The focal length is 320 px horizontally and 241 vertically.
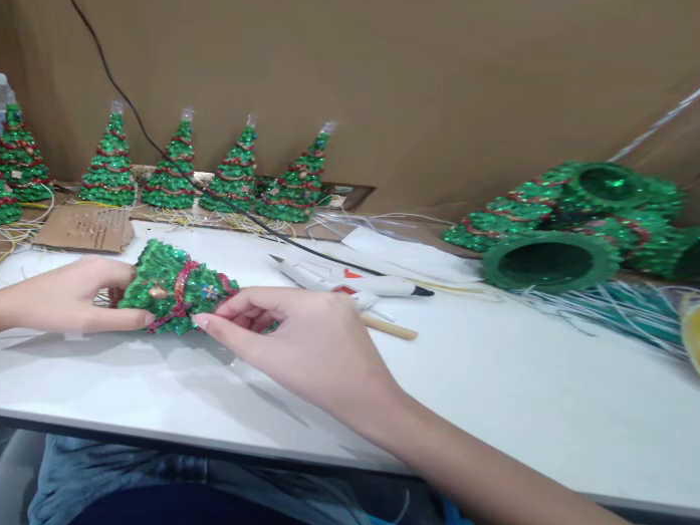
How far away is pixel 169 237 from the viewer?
42.7 cm

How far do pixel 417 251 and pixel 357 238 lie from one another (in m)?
0.08

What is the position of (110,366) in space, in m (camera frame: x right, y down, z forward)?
(-0.148, 0.099, 0.184)

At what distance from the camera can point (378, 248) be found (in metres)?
0.59

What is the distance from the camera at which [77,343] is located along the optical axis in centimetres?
18.6

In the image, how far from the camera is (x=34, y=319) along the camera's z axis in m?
0.13

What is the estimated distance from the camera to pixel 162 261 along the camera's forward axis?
0.670 ft

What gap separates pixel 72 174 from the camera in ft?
1.60

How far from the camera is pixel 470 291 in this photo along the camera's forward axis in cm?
54.8

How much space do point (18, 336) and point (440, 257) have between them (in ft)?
1.89

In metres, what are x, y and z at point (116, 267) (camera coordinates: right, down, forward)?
(-0.134, -0.001, 0.178)

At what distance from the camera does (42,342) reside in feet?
0.56

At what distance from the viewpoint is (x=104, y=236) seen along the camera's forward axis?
34.0 centimetres

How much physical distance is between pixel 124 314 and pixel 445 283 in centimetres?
44.4

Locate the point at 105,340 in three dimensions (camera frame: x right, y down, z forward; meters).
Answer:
(-0.168, 0.081, 0.203)
